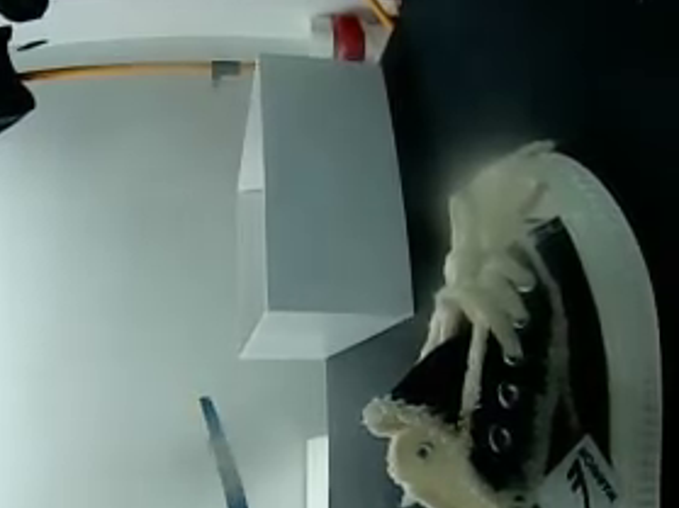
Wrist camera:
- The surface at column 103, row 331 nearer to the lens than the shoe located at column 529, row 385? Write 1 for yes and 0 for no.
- 0
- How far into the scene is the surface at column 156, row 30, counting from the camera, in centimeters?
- 205.5 cm
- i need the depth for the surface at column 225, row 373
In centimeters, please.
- 154.2 cm
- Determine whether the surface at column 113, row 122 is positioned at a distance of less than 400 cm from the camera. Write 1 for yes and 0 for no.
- 1
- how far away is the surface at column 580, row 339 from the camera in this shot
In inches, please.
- 7.7 in
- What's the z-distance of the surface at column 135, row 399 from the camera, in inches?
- 56.4 in
